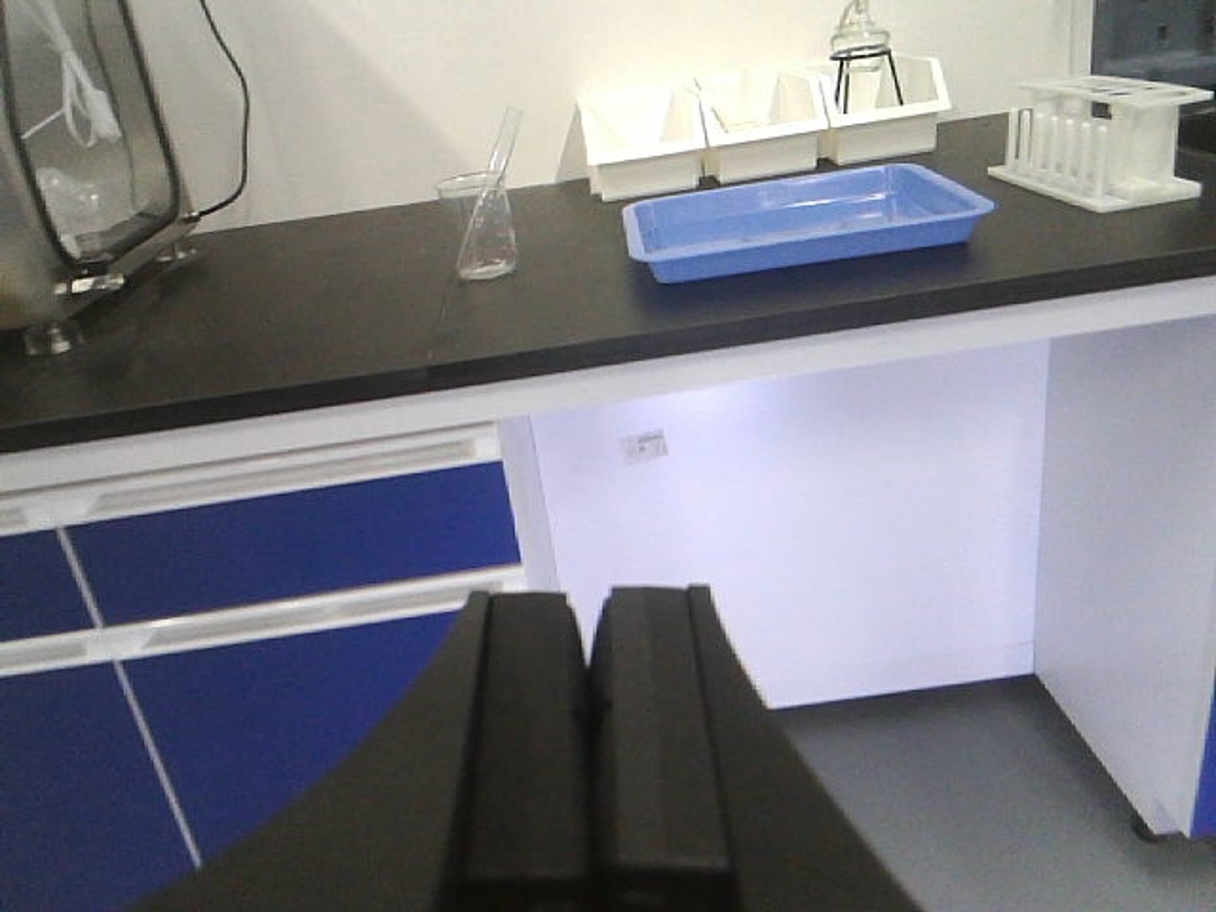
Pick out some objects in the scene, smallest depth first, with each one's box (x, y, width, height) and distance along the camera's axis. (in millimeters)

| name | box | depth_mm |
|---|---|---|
| white test tube rack | [988, 76, 224, 137] | 899 |
| glass beaker | [437, 171, 80, 110] | 936 |
| blue plastic tray | [623, 163, 371, 120] | 1021 |
| transparent desiccator cabinet | [0, 0, 194, 353] | 1131 |
| white plastic bin | [811, 53, 141, 112] | 1209 |
| white plastic bin | [695, 68, 133, 116] | 1408 |
| white plastic bin | [578, 84, 127, 117] | 1411 |

